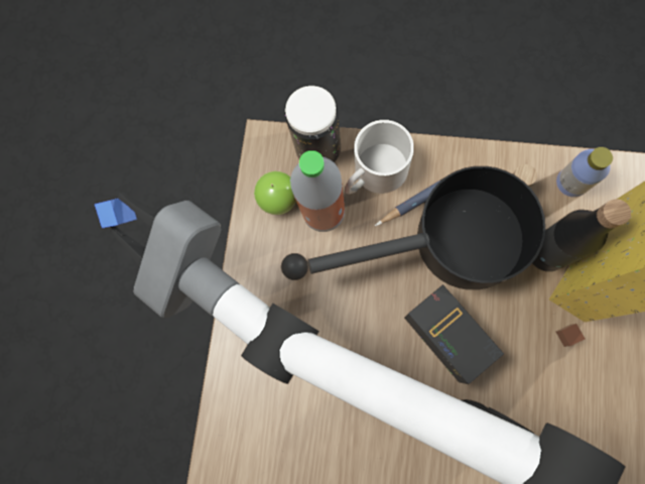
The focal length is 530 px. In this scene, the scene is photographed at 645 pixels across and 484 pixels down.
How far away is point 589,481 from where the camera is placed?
0.35 meters

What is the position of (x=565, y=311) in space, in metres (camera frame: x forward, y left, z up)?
(0.807, -0.367, -0.104)

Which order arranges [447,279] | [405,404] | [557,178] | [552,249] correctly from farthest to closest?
[557,178] > [447,279] > [552,249] > [405,404]

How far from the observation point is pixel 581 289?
0.69 metres

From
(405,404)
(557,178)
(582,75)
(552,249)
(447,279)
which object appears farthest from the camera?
(582,75)

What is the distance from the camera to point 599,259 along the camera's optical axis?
697mm

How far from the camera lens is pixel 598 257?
0.71 metres

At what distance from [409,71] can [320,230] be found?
3.552 ft

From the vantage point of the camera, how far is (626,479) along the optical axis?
75.1 centimetres

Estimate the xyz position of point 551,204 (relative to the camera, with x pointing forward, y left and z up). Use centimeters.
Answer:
(84.4, -36.2, 6.0)

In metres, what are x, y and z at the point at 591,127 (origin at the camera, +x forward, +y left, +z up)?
(1.659, -0.834, 0.355)

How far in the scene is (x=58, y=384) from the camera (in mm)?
1600

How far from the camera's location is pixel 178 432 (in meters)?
1.54

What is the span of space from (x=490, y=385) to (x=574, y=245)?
0.25m

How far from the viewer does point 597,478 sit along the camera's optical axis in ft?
1.14

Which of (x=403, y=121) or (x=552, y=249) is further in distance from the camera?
(x=403, y=121)

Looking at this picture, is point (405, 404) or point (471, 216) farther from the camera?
point (471, 216)

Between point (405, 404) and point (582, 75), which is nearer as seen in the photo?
point (405, 404)

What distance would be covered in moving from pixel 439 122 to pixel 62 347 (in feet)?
4.45

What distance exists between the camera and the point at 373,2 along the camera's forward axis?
1809 millimetres

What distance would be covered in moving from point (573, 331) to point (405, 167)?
1.117ft

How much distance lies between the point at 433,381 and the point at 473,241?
22.4cm

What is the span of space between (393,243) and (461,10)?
52.82 inches
